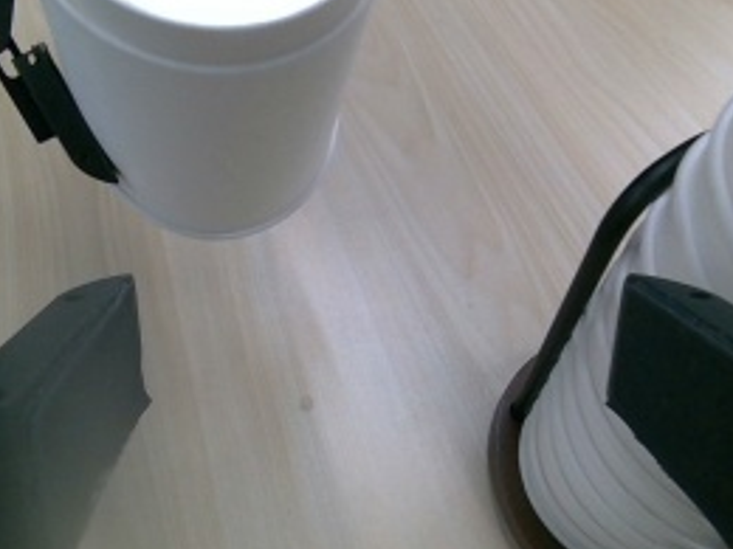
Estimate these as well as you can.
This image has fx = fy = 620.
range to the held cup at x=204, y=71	0.115 metres
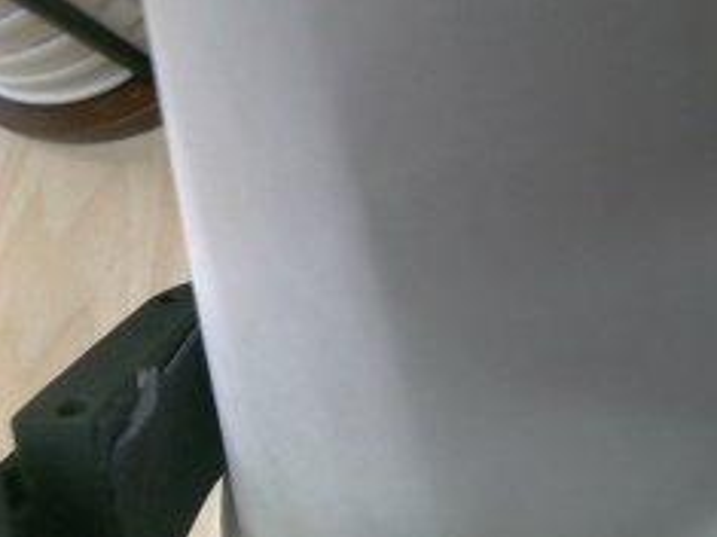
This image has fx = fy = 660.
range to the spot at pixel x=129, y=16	0.168 metres
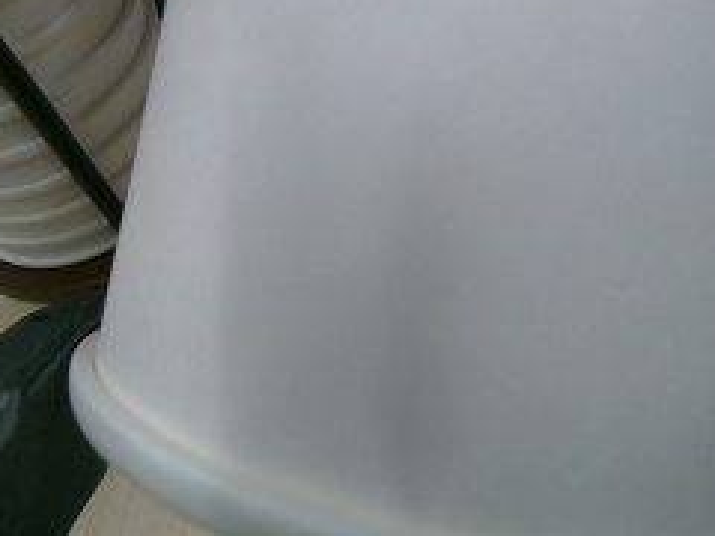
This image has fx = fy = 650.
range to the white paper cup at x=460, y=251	0.057 metres
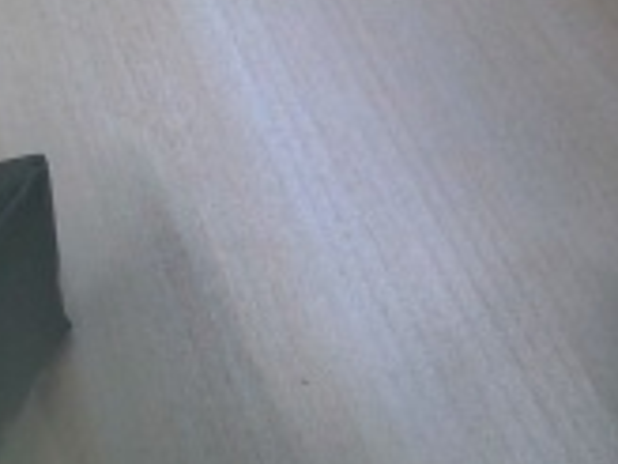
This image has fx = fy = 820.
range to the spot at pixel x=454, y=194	0.108 metres
